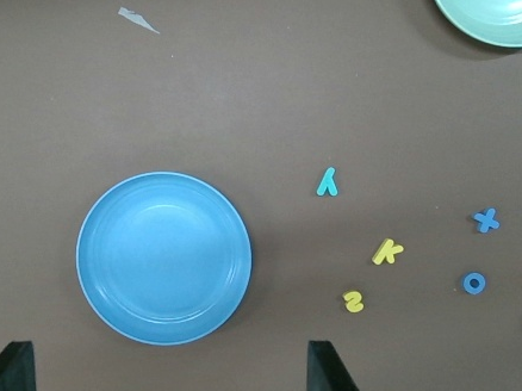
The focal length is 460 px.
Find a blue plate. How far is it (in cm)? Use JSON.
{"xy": [165, 246], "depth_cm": 53.8}
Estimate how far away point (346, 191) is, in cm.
53.6
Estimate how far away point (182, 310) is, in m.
0.539
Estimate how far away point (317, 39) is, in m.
0.530
